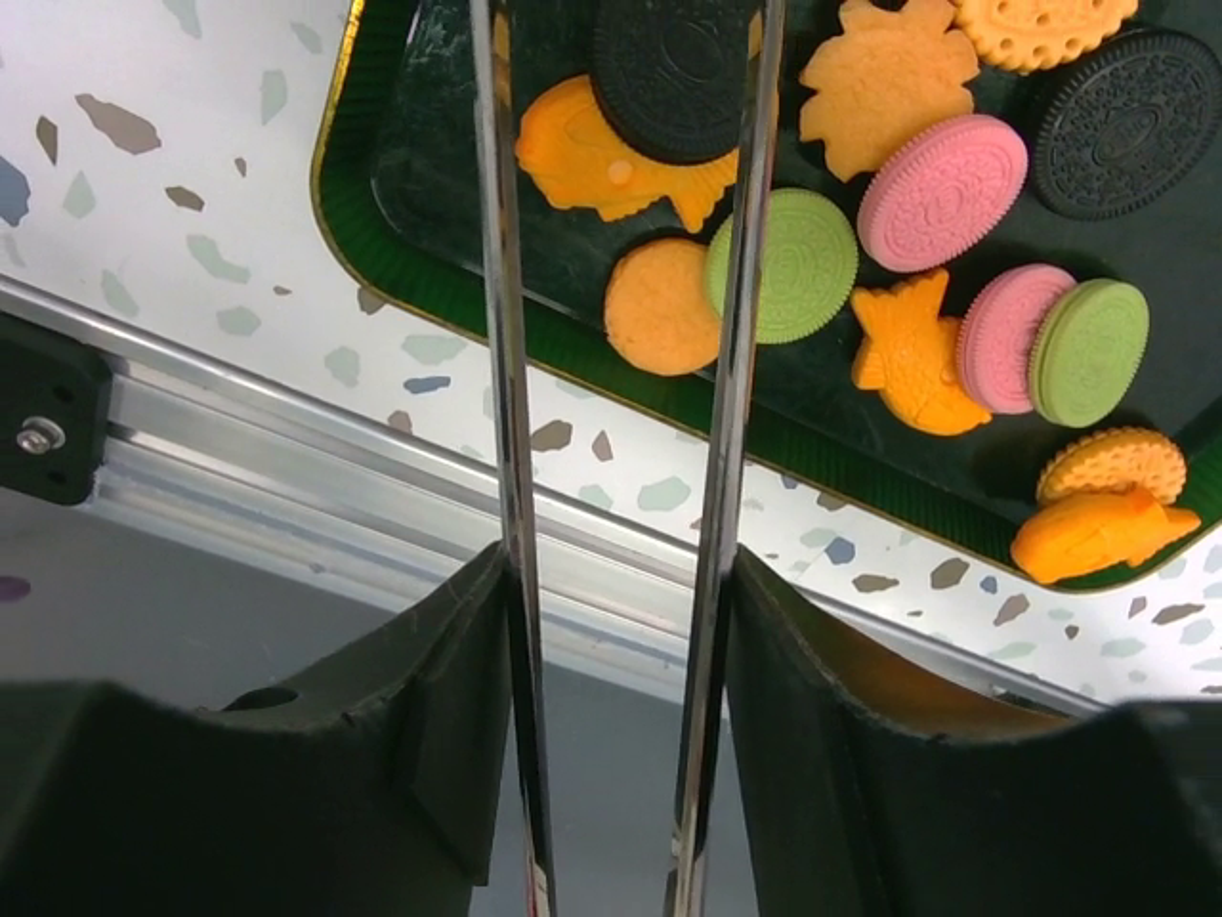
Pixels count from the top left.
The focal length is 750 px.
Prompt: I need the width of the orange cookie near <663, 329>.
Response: 3.1 cm

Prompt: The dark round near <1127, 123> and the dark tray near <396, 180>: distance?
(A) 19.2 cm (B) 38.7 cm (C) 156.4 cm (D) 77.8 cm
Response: (A) 19.2 cm

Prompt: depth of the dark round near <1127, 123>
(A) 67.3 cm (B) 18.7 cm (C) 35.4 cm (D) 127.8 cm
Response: (B) 18.7 cm

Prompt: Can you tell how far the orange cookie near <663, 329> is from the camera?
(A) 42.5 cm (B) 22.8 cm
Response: (B) 22.8 cm

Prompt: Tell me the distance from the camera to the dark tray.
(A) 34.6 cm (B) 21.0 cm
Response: (B) 21.0 cm

